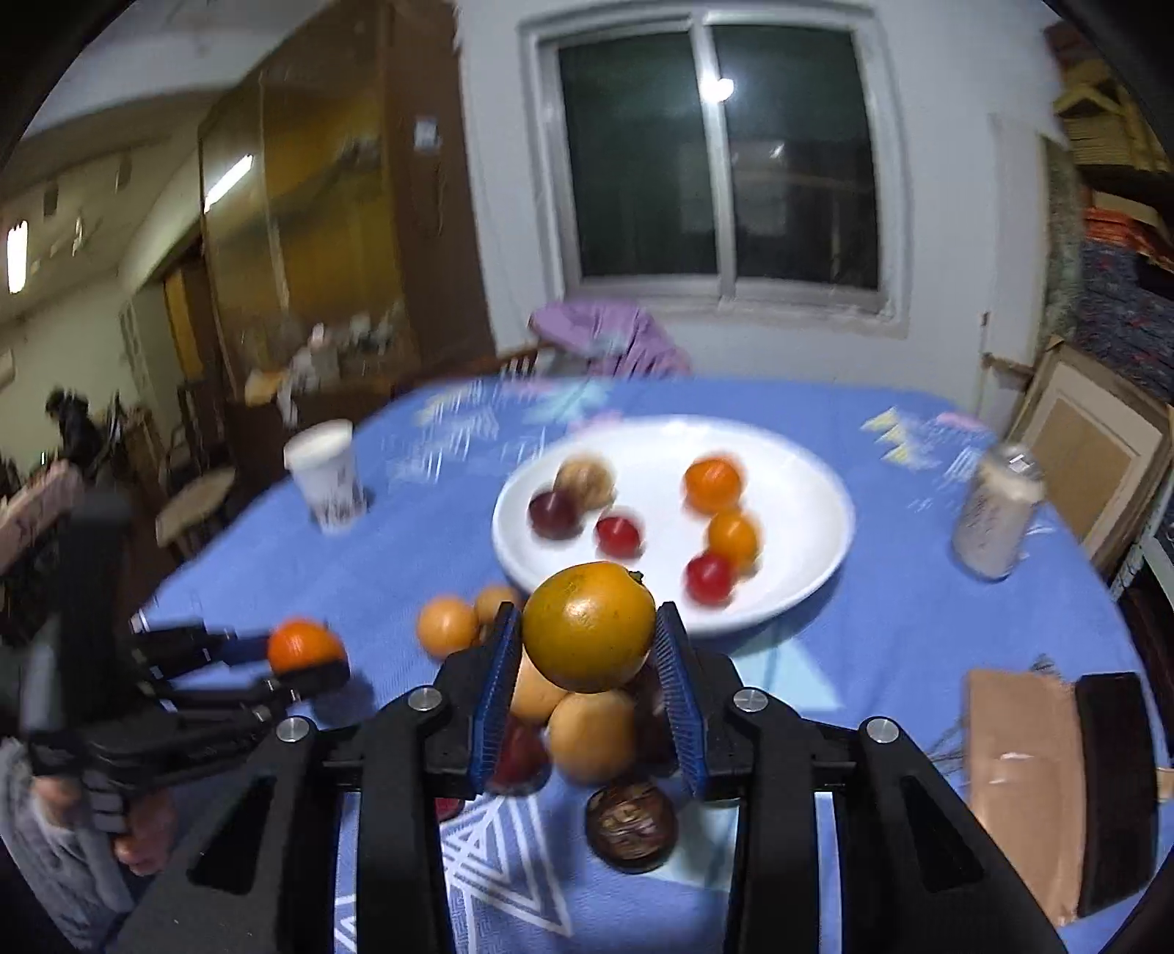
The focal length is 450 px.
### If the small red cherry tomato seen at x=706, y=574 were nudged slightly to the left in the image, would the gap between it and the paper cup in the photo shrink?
yes

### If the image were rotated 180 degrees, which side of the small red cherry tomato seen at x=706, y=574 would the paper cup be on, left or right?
right

